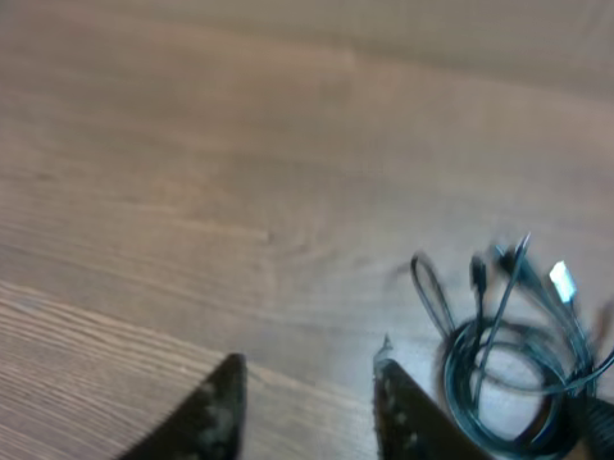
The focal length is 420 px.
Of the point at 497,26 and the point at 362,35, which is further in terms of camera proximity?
the point at 362,35

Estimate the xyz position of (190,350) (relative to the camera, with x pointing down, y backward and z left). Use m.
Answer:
(0.109, -0.377, 0.105)

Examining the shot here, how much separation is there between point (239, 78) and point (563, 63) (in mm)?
359

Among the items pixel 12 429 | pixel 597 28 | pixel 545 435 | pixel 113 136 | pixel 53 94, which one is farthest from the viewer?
pixel 53 94

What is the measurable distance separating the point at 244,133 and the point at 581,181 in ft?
1.16

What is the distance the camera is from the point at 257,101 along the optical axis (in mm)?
477

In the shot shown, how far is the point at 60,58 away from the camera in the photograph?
52.9 cm

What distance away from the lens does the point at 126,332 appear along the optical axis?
388mm

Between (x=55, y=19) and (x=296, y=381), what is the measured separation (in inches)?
22.05

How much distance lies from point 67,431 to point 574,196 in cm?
51.5

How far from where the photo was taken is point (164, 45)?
20.58 inches

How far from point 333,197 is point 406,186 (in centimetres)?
7.5

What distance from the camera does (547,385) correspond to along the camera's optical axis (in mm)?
340

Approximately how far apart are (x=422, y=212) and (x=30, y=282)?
395 millimetres

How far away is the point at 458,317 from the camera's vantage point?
1.207 ft

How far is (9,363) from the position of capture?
0.39 m

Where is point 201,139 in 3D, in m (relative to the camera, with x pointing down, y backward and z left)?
(-0.101, -0.464, 0.116)

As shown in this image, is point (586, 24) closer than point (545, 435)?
No

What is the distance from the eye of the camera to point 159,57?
0.52 m

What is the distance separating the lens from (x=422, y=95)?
0.46 m

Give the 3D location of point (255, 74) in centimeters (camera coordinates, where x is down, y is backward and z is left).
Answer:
(-18.3, -49.2, 6.0)

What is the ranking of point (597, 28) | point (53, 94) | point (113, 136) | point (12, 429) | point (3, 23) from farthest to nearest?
point (3, 23) > point (53, 94) > point (113, 136) > point (597, 28) > point (12, 429)

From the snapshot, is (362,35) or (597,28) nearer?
(597,28)
